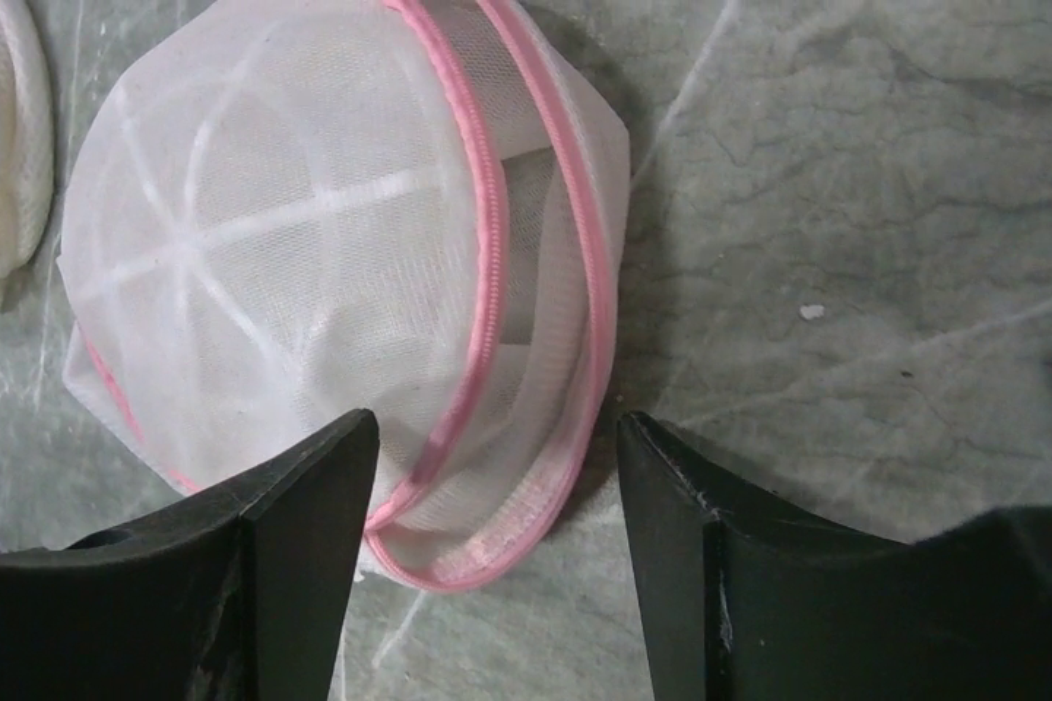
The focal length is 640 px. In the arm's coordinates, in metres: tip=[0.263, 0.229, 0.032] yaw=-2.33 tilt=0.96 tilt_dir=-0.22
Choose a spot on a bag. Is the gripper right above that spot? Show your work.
Bag: pixel (344, 218)
Spot straight below the gripper: (497, 427)
Gap right in the picture ≈ -0.022 m
Gap up in the picture ≈ 0.048 m
Picture right, in the arm's axes = (cos(yaw), sin(yaw)) = (cos(-2.33), sin(-2.33)) = (-0.688, -0.725)
Picture up, in the arm's axes = (-sin(yaw), cos(yaw)) = (0.725, -0.688)
Move = gap right × picture right + gap up × picture up = -0.022 × (-0.688, -0.725) + 0.048 × (0.725, -0.688) = (0.050, -0.017) m
Goal = tip + move = (0.263, 0.229) + (0.050, -0.017) = (0.313, 0.212) m
Distance to move = √(0.050² + (-0.017)²) = 0.053 m
Lined up (within 0.02 m)? 0.053 ≥ 0.02, so no
